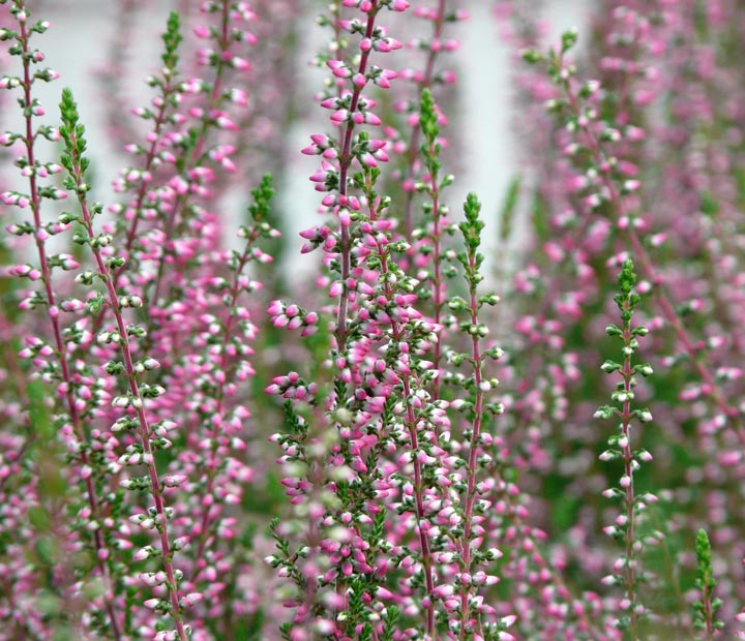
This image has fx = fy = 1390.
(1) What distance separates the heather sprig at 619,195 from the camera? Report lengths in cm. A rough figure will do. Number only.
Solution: 40
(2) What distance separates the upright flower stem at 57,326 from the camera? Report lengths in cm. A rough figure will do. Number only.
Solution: 33
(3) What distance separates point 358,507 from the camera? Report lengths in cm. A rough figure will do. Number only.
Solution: 29
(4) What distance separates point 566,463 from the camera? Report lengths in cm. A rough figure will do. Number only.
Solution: 52
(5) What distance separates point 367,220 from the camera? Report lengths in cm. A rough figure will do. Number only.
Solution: 29
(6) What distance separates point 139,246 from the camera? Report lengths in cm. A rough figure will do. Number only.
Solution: 36
